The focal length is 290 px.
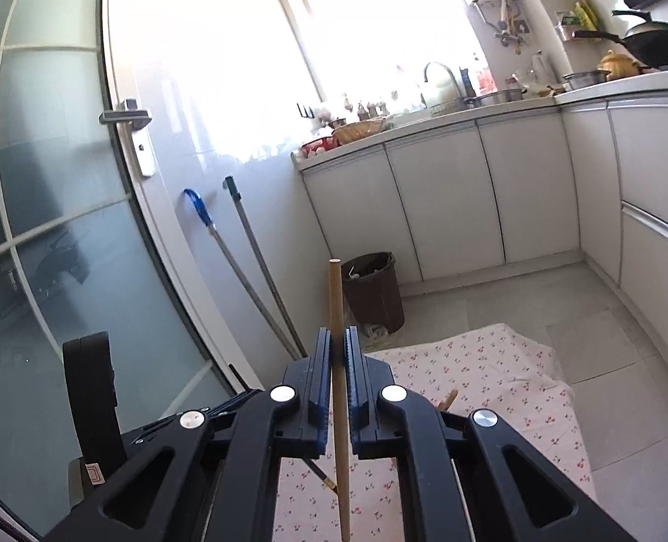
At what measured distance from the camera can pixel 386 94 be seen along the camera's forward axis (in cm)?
154.0

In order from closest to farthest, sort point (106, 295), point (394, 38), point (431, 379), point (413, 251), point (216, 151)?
point (106, 295) < point (431, 379) < point (216, 151) < point (413, 251) < point (394, 38)

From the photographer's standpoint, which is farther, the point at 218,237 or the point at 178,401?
the point at 218,237

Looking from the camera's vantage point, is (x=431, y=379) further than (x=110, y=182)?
Yes

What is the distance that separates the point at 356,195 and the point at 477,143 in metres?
0.576

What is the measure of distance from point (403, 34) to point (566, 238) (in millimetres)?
1517

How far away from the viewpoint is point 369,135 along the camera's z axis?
3.979 feet

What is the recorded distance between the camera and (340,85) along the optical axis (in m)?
1.642

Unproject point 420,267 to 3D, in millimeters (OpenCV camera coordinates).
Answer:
(397, -13, 1309)

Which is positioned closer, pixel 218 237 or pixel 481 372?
pixel 481 372

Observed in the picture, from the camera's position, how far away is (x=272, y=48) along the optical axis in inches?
48.33

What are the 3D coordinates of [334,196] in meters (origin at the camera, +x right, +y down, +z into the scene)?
(0.002, -0.333, 1.287)

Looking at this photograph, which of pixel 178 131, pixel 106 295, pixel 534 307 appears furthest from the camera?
pixel 534 307

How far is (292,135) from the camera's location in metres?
1.282

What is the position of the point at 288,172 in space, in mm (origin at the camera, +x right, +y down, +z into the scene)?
(-196, -423, 1196)

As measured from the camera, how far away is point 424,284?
1.343 m

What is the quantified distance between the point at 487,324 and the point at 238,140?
1147 mm

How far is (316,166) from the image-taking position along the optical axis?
1.251m

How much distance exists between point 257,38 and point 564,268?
6.198 ft

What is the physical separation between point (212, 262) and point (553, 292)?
4.185ft

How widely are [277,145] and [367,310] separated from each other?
0.789m

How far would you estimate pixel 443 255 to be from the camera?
1.245 m

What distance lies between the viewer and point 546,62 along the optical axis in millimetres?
938
